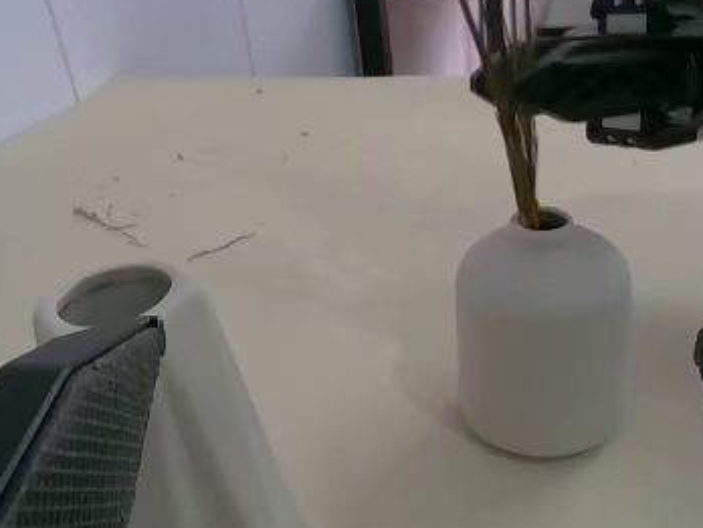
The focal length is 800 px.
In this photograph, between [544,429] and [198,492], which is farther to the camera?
[544,429]

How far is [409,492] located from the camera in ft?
1.024

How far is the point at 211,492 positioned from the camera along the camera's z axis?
199mm

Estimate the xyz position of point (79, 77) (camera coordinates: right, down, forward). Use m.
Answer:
(-0.279, -0.192, 0.837)

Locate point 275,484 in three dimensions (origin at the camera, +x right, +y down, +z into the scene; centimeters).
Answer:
(-2.1, 6.2, 22.3)

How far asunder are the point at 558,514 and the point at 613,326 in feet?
0.243

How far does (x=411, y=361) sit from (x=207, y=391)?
200 mm

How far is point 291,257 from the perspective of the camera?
500mm

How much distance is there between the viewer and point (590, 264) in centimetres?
28.7

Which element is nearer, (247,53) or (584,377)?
(584,377)

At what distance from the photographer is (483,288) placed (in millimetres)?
294

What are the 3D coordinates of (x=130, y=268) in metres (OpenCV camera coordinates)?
(-0.056, 0.001, 0.205)

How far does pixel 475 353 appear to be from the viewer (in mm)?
306

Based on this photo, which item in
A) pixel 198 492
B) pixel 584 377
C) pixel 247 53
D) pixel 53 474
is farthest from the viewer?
pixel 247 53

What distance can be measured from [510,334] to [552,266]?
0.029 metres

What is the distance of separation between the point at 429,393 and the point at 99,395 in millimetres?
290

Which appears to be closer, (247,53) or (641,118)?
(641,118)

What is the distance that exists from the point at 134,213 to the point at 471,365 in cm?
36.1

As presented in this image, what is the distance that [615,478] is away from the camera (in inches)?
12.06

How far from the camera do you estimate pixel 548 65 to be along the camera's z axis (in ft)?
0.960

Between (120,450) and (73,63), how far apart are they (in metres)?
0.817

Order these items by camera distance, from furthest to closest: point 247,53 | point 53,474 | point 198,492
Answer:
point 247,53
point 198,492
point 53,474

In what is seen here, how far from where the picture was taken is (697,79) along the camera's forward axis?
12.54 inches
